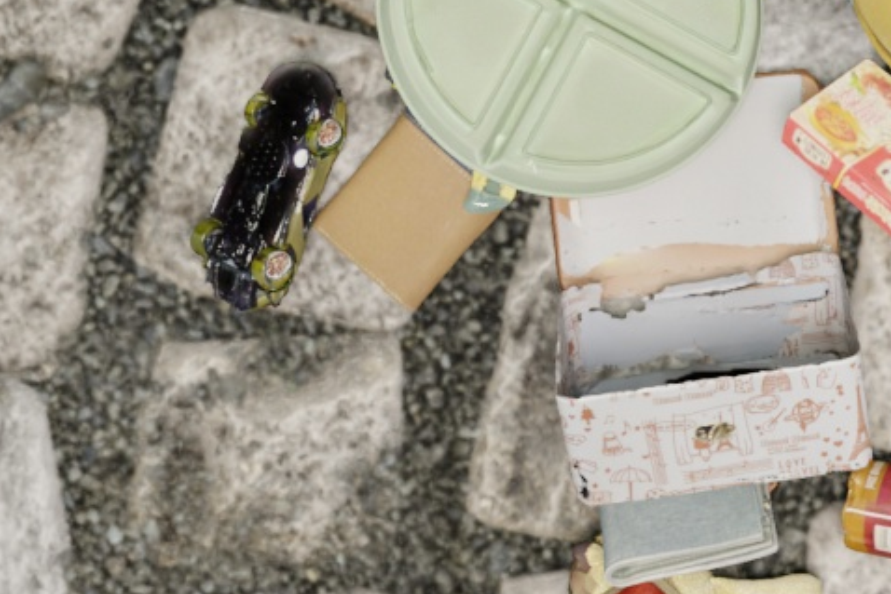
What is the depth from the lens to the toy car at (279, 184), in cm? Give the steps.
Opposite edges: (320, 65), (222, 300)
Actual size across the view ~ 15.7 cm
Size in the image = sqrt((320 - 222)**2 + (300 - 65)**2) = 255 px
Focal length ~ 1710 px
Depth = focal length * actual size / size in the image = 1710 * 15.7 / 255 = 105.3 cm
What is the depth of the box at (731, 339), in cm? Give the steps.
Opposite edges: (753, 79), (818, 476)
Actual size across the view ~ 24.3 cm
Size in the image = sqrt((818 - 753)**2 + (476 - 79)**2) = 402 px
Depth = focal length * actual size / size in the image = 1710 * 24.3 / 402 = 103.4 cm
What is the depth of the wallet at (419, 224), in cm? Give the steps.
Opposite edges: (454, 160), (359, 268)
Actual size across the view ~ 9.0 cm
Size in the image = sqrt((454 - 359)**2 + (268 - 160)**2) = 144 px
Depth = focal length * actual size / size in the image = 1710 * 9.0 / 144 = 106.9 cm
